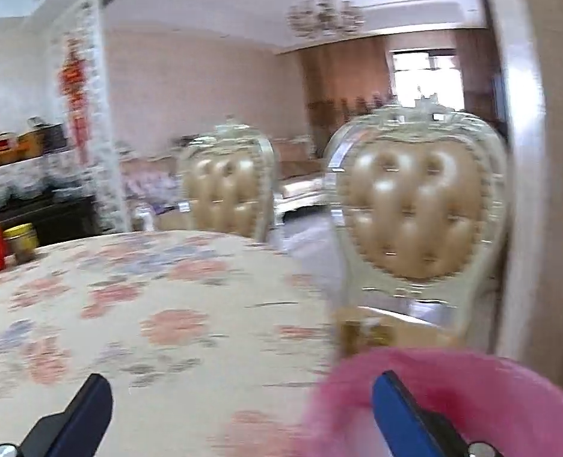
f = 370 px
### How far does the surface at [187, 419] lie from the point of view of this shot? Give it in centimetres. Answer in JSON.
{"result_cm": 27.9}

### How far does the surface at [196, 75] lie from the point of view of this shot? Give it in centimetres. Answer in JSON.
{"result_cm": 430.6}

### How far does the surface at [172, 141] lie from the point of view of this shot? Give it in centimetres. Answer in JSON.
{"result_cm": 400.4}

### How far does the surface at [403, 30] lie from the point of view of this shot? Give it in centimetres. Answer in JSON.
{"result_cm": 430.7}

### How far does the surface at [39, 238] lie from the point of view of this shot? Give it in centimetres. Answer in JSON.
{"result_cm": 236.8}

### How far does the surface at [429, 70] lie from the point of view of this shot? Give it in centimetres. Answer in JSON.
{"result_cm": 468.2}

